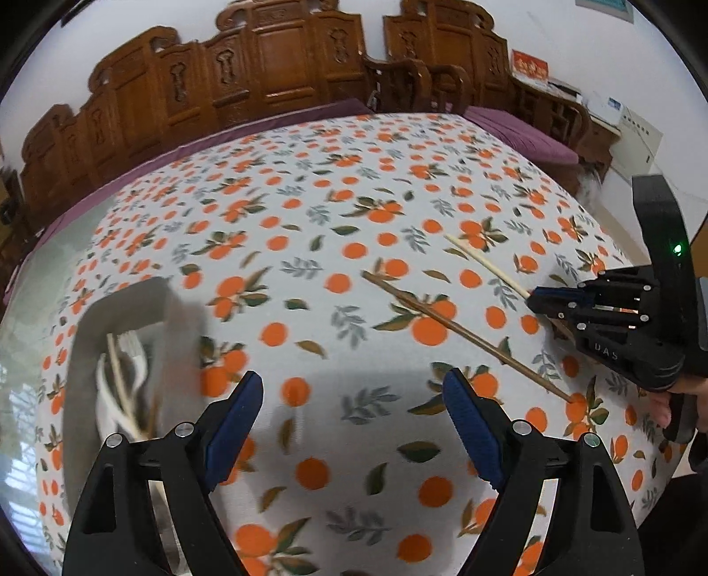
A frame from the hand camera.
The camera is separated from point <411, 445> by 15.1 centimeters.
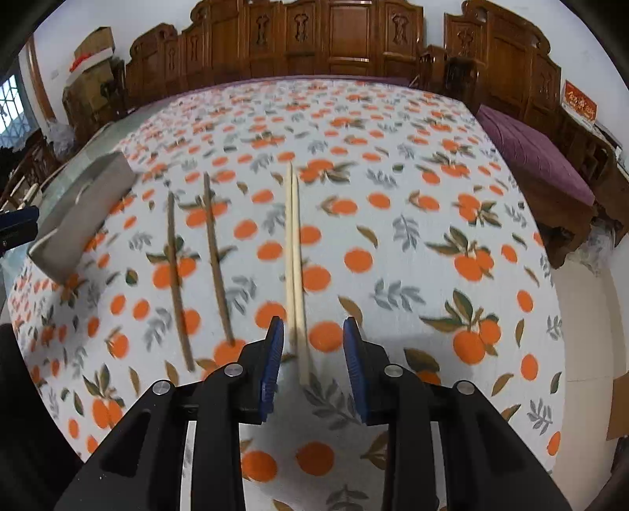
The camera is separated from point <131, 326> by 15.5 centimeters.
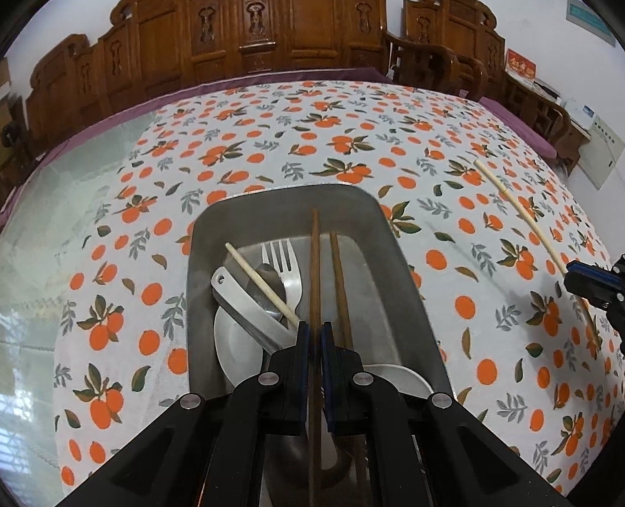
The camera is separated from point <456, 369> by 14.8 centimeters.
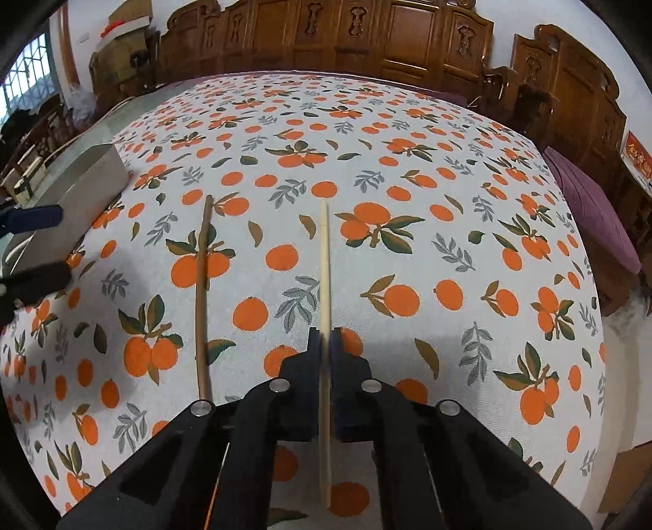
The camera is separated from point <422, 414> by 6.9 centimeters.
